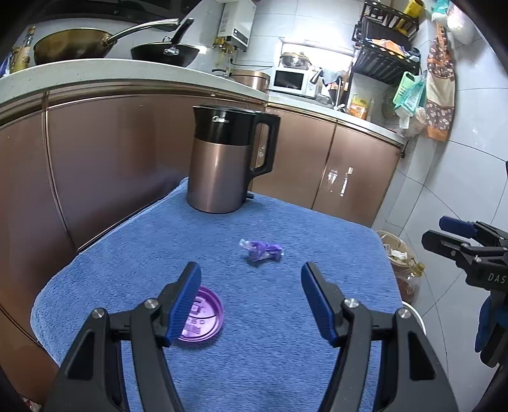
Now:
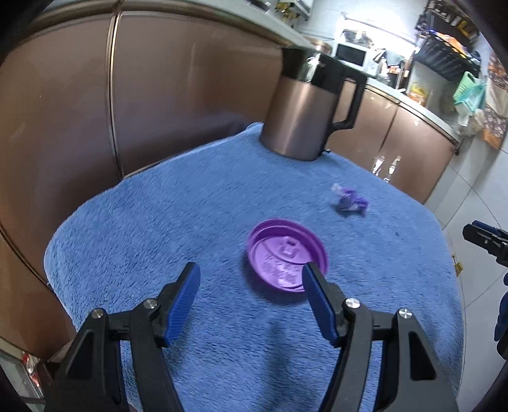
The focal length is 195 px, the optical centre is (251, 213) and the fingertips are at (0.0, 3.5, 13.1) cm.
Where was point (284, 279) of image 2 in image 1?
[191, 331]
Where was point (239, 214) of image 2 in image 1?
[159, 281]
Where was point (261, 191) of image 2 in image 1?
[179, 256]
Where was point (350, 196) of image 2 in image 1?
[256, 249]
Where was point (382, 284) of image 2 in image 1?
[290, 324]
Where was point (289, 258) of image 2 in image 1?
[194, 314]
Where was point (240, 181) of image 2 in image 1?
[163, 249]
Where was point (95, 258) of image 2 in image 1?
[65, 322]
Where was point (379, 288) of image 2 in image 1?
[286, 329]
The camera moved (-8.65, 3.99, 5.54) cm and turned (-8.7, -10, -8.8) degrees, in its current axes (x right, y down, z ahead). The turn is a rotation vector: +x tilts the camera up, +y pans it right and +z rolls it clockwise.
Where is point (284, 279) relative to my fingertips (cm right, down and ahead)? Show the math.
In image 1: (191, 331)
Lens distortion: too large to triangulate
Depth by eye ≈ 17.5 cm
Right of the camera ≈ 3.1 cm
Down from the camera ≈ 6.2 cm
From the fingertips = (right, down, depth) - fingertips = (3.1, 6.2, 17.5) - (0.0, 3.5, 13.1) = (3.1, 2.7, 4.4) cm
Between the fingers? no
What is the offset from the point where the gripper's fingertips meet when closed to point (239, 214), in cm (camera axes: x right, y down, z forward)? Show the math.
In image 1: (159, 281)
Lens distortion: too large to triangulate
Depth by eye ≈ 23.3 cm
Right of the camera = (x - centre x) * depth / focal length = (239 - 251) * 23.3 / 195 = -1.4 cm
Down from the camera = (y - centre y) * depth / focal length = (214 - 213) * 23.3 / 195 = 0.1 cm
From the fingertips = (right, down, depth) - fingertips = (-1.4, 0.1, 23.3) - (0.0, 3.5, 13.1) = (-1.4, -3.4, 10.2) cm
Between the fingers? no
